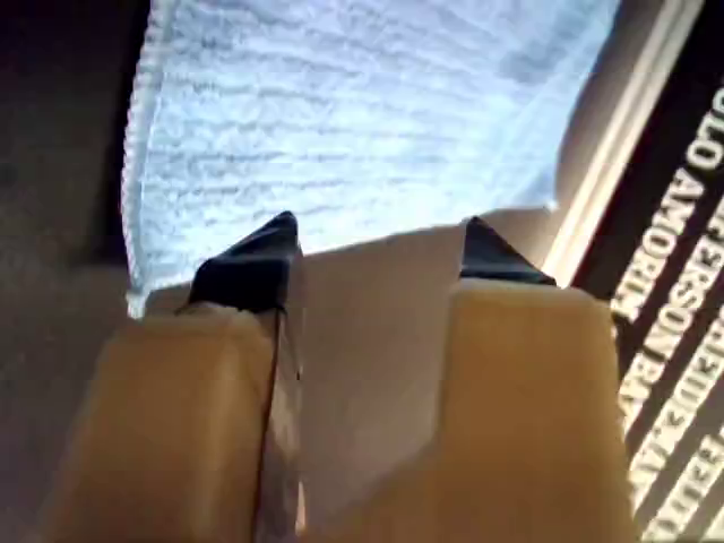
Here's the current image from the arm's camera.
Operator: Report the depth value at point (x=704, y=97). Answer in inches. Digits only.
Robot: 19.6
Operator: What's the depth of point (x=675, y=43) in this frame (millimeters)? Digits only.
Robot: 499
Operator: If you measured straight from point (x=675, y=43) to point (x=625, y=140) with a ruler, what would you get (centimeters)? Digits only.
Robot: 8.9
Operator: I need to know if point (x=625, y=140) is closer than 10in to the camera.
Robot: no
